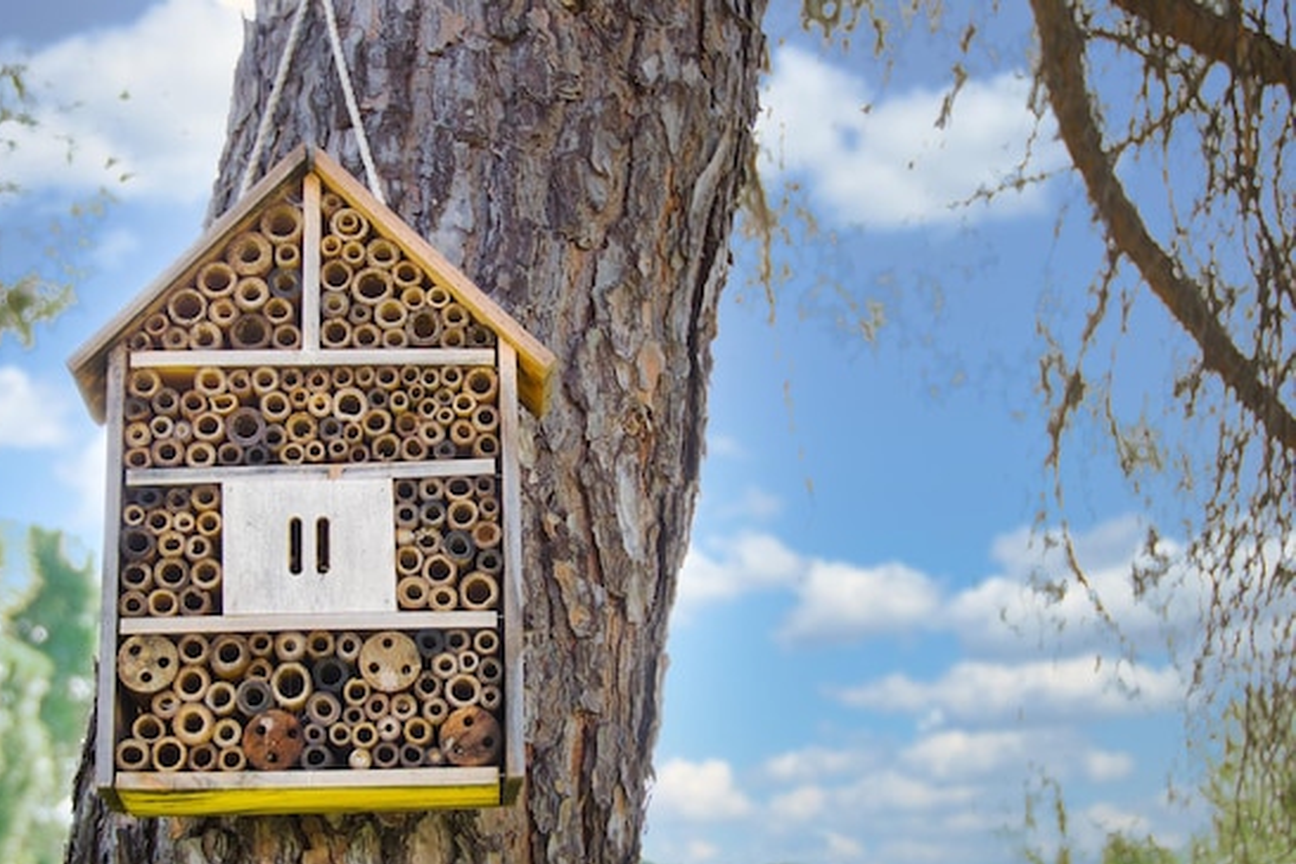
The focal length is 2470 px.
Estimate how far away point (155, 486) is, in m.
1.533
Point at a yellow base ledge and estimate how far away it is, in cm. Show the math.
Position in the image: (306, 791)
Edge pixels: (103, 791), (515, 787)
Apparent size = sqrt((515 - 103)^2 + (791 - 787)^2) = 412 px
Physical size ≈ 24.8 cm
Distance = focal length * physical size / apparent size = 2470 * 24.8 / 412 = 148.7 cm
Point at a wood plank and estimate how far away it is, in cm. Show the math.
Position in the image: (512, 571)
Edge pixels: (508, 344), (517, 775)
Apparent size = sqrt((517 - 508)^2 + (775 - 344)^2) = 431 px
Physical size ≈ 26.5 cm
Distance = focal length * physical size / apparent size = 2470 * 26.5 / 431 = 151.9 cm
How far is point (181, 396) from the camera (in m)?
1.552
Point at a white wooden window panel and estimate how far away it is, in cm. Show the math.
Position in the image: (309, 545)
Edge pixels: (223, 543), (394, 547)
Apparent size = sqrt((394 - 223)^2 + (547 - 543)^2) = 171 px
Physical size ≈ 10.5 cm
Distance = focal length * physical size / apparent size = 2470 * 10.5 / 171 = 151.7 cm
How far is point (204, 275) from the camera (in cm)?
157.2
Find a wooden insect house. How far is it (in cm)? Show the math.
Position in the image: (309, 519)
Edge pixels: (309, 808), (318, 155)
Apparent size = sqrt((318 - 309)^2 + (808 - 155)^2) = 653 px
Physical size ≈ 40.5 cm
Distance = focal length * physical size / apparent size = 2470 * 40.5 / 653 = 153.2 cm
